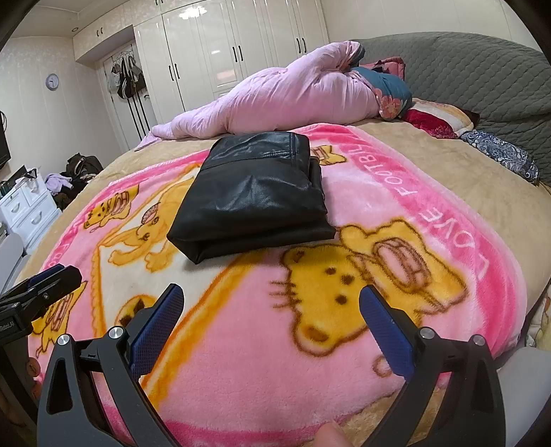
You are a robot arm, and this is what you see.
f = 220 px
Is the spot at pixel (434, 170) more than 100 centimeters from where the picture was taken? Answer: No
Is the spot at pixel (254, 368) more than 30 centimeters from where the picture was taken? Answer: No
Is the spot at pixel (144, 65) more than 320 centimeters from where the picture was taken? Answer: No
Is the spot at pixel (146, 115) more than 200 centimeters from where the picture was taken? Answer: Yes
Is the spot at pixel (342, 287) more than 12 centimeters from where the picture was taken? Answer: Yes
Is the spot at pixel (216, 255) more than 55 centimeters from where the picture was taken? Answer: No
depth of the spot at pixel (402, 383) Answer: Maybe 12.6 centimeters.
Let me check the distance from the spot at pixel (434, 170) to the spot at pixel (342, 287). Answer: Around 42.7 centimeters.
